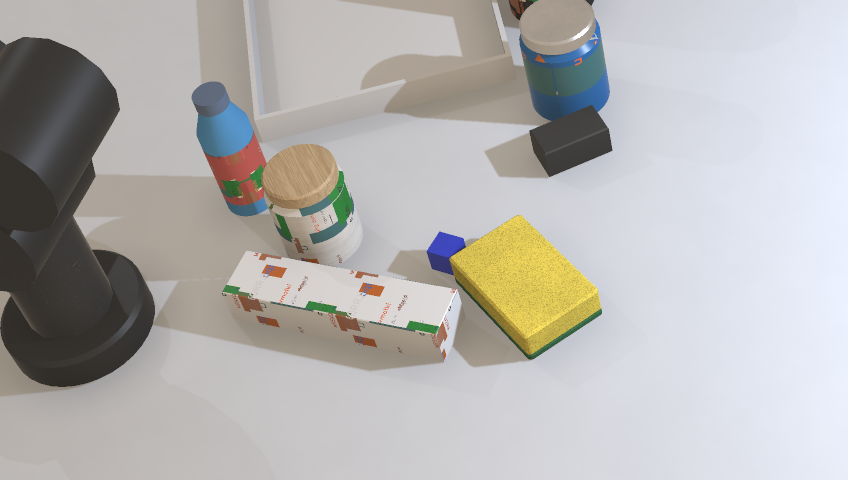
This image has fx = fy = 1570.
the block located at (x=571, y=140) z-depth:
4 ft
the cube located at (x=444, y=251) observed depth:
4 ft
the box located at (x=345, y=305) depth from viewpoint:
4 ft
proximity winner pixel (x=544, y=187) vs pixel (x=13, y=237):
pixel (x=13, y=237)
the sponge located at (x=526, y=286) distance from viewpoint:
4 ft
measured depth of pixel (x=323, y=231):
4 ft
